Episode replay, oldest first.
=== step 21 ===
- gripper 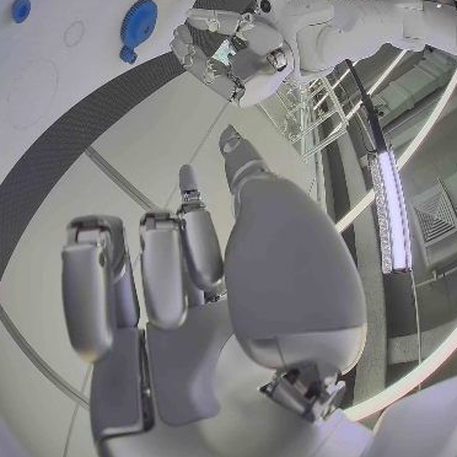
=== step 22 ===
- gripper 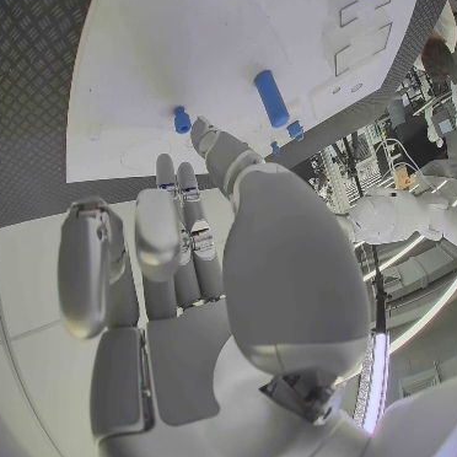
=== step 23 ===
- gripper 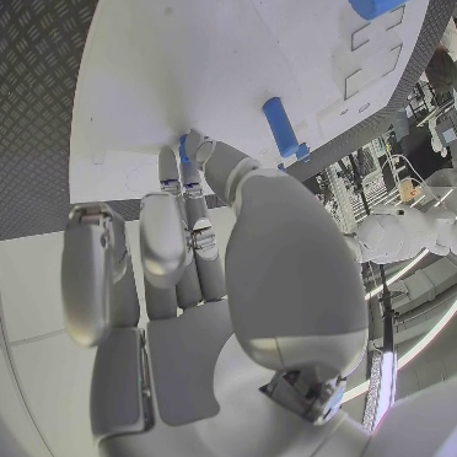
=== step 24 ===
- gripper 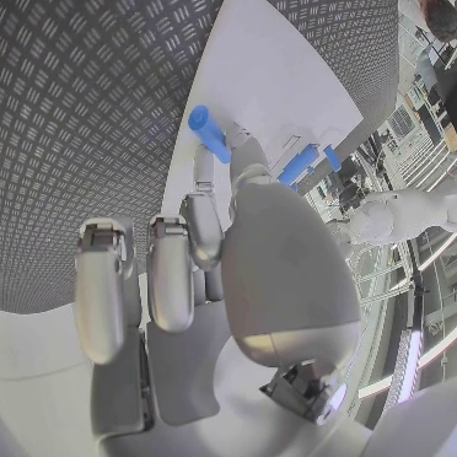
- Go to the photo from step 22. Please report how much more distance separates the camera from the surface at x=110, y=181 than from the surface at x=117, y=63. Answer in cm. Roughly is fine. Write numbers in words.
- Thirteen centimetres
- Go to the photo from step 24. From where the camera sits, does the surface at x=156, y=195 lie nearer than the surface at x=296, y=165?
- Yes
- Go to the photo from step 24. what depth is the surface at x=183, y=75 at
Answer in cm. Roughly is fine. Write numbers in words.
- Seven centimetres
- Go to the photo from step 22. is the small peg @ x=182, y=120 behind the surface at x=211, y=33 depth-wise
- Yes
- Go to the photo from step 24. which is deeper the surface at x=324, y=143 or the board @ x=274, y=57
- The surface at x=324, y=143
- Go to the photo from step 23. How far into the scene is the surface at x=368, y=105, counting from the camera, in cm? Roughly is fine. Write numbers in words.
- Seventeen centimetres
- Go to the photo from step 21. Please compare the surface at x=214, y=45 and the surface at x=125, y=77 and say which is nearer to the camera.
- The surface at x=125, y=77
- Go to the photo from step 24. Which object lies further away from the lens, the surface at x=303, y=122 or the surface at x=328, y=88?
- The surface at x=303, y=122
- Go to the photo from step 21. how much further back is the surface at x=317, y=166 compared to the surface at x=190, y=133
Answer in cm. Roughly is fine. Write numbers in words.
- One hundred twenty-two centimetres
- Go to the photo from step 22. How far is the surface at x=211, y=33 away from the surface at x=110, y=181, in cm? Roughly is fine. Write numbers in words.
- Twenty-one centimetres
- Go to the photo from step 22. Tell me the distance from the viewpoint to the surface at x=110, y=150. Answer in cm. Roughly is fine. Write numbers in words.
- Thirteen centimetres
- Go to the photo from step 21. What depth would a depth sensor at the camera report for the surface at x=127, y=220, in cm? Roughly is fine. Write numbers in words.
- Ninety-six centimetres
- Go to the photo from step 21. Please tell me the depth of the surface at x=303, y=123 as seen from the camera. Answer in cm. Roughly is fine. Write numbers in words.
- Two hundred twenty-five centimetres
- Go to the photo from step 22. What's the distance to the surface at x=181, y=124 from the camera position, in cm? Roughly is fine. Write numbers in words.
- Twelve centimetres
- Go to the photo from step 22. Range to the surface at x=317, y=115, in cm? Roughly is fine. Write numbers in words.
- Twenty-four centimetres
